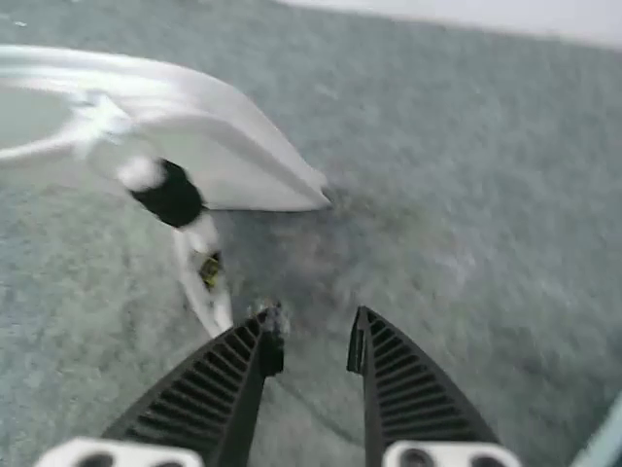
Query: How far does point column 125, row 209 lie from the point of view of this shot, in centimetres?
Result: 35.3
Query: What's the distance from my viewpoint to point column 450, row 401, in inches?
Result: 3.7
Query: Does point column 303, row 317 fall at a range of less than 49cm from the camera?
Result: yes
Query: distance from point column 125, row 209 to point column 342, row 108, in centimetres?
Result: 21.6
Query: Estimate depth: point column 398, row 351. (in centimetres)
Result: 11.3
